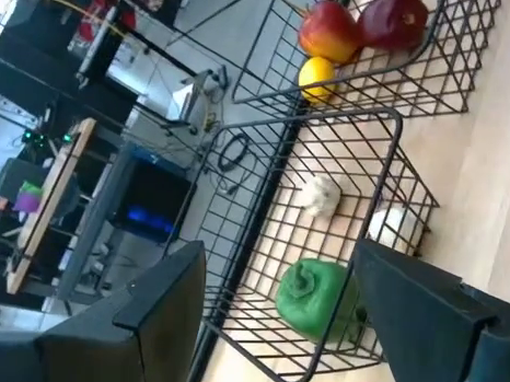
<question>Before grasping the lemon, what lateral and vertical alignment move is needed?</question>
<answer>88 mm to the right and 55 mm up.</answer>
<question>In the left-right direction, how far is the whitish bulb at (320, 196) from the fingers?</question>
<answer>Estimate: 75 mm to the right.</answer>
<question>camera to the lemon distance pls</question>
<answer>Roughly 499 mm from the viewpoint.</answer>
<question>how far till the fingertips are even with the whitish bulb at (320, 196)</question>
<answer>Roughly 292 mm ahead of the tips.</answer>
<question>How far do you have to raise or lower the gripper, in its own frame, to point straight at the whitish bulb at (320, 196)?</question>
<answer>The gripper should go 83 mm down.</answer>
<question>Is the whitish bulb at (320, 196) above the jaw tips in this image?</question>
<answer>Yes.</answer>
